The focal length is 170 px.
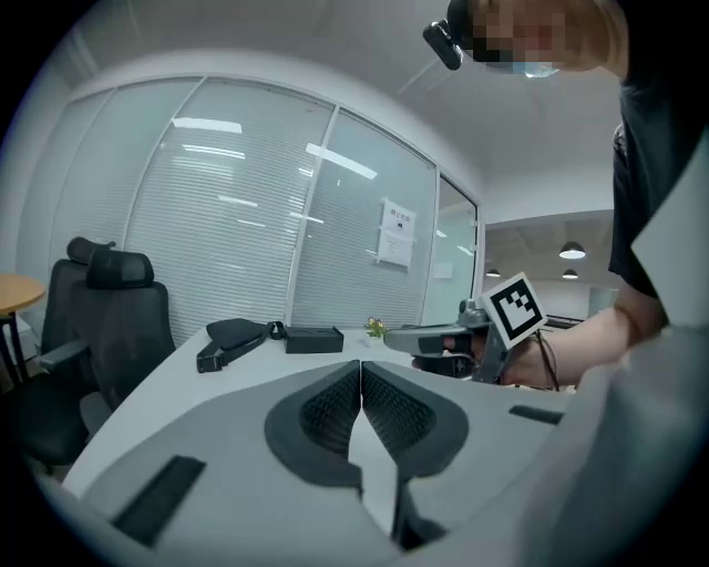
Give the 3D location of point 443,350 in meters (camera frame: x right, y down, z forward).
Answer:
(0.098, 0.078, 0.168)

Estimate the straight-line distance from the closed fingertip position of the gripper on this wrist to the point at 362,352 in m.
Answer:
0.67

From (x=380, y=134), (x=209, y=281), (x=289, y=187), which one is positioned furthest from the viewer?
(x=380, y=134)

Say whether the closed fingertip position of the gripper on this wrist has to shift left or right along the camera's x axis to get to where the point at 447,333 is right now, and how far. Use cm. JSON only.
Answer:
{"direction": "right", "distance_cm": 9.2}

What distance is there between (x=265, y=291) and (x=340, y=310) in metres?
0.46

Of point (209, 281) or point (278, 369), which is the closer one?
point (278, 369)

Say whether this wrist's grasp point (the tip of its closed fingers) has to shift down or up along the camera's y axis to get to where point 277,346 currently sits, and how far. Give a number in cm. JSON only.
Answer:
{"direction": "down", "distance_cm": 21.6}

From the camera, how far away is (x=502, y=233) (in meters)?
3.15

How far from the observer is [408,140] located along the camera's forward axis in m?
1.20

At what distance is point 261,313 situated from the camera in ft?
2.74

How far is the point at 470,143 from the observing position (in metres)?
1.65

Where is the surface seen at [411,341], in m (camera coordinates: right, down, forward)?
(0.066, 0.072, 0.188)

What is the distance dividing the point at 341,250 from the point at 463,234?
1524 mm

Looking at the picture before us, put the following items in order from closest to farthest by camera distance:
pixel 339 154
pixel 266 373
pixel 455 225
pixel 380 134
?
pixel 266 373 → pixel 339 154 → pixel 380 134 → pixel 455 225

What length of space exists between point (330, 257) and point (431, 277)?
2.893 feet

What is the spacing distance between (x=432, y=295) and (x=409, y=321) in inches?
14.32

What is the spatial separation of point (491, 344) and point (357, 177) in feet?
3.89

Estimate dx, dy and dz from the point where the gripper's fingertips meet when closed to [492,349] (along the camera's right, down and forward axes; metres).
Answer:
(0.137, 0.019, 0.032)

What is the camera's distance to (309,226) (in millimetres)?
926

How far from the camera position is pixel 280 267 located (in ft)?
2.85

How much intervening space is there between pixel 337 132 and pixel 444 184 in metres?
1.20

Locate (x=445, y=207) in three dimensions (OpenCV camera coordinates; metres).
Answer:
(0.914, -0.760, 1.507)

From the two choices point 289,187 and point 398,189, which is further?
point 398,189

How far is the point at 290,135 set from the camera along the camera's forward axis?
80.8cm

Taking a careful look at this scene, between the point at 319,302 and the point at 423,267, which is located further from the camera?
the point at 423,267

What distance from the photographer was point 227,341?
480 millimetres

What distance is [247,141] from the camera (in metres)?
0.70
